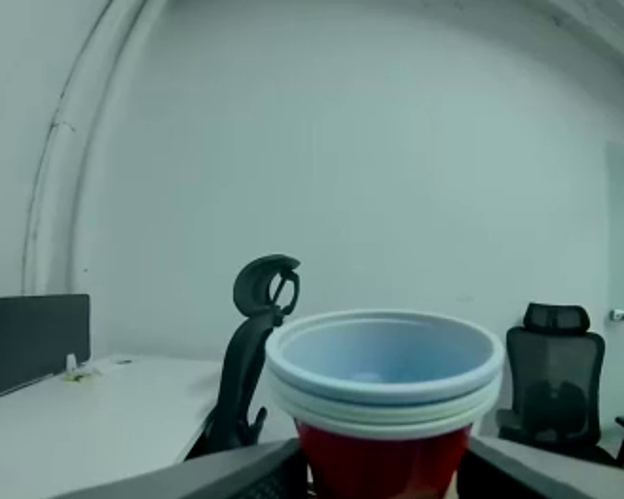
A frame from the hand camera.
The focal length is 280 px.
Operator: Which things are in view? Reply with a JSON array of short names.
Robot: ["stacked cups", "office chairs", "white desk", "dark desk divider", "wall", "pipes"]
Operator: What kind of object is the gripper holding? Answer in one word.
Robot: Cups
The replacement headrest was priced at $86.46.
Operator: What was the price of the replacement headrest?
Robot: $86.46
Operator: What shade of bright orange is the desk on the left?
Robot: It's white, not orange.
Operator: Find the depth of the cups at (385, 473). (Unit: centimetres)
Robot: 5 cm
